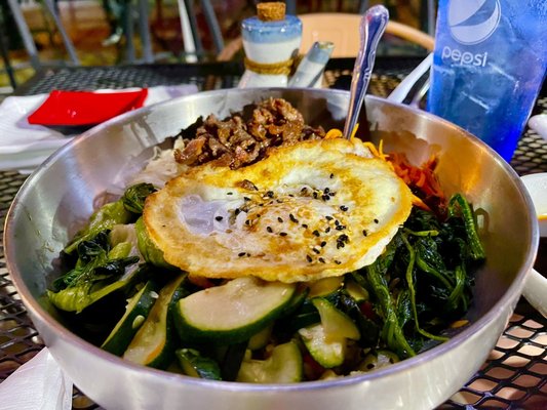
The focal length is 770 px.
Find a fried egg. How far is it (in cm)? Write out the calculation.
Position in the image: (281, 214)
Edges: (148, 231), (411, 198)
Apparent size = sqrt((411 - 148)^2 + (231 - 198)^2) = 265 px
Physical size ≈ 11.0 cm
Depth = focal length * physical size / apparent size = 770 * 11.0 / 265 = 32.0 cm
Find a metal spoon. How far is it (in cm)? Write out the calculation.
Position in the image: (364, 62)
Edges: (346, 137), (378, 5)
Apparent size = sqrt((378 - 346)^2 + (137 - 5)^2) = 136 px
Physical size ≈ 6.8 cm
Depth = focal length * physical size / apparent size = 770 * 6.8 / 136 = 38.5 cm
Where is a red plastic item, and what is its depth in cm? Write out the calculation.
Position in the image: (85, 107)
Edges: (28, 117), (145, 98)
Apparent size = sqrt((145 - 28)^2 + (117 - 98)^2) = 119 px
Physical size ≈ 7.0 cm
Depth = focal length * physical size / apparent size = 770 * 7.0 / 119 = 45.3 cm
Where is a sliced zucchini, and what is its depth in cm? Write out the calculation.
Position in the image: (231, 310)
Edges: (176, 325), (294, 292)
Apparent size = sqrt((294 - 176)^2 + (325 - 292)^2) = 123 px
Physical size ≈ 4.4 cm
Depth = focal length * physical size / apparent size = 770 * 4.4 / 123 = 27.5 cm
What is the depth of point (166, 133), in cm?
39.6
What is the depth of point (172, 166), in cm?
37.8
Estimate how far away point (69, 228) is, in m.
0.34
